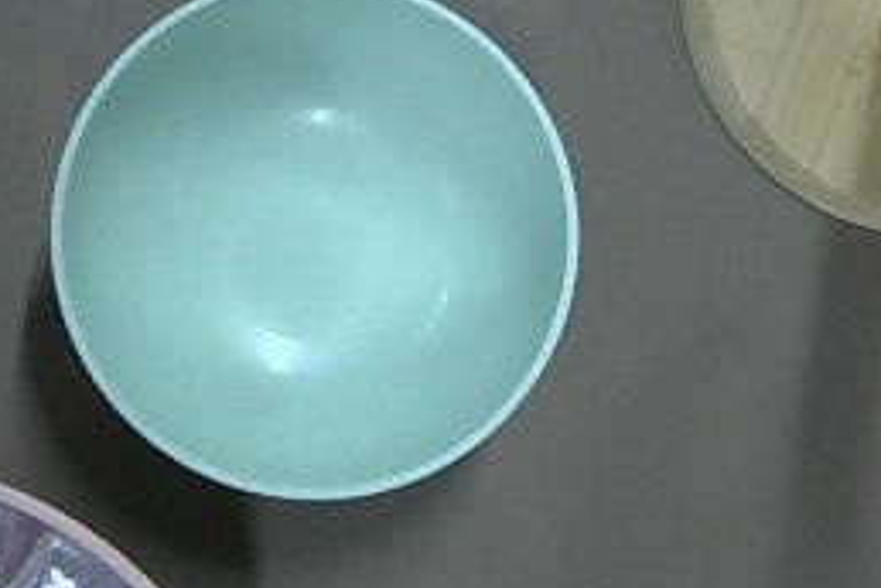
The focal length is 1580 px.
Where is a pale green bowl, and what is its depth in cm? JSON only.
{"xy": [315, 199], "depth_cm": 44.8}
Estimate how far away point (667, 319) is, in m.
0.465
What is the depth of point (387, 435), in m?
0.419
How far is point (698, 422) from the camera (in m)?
0.463
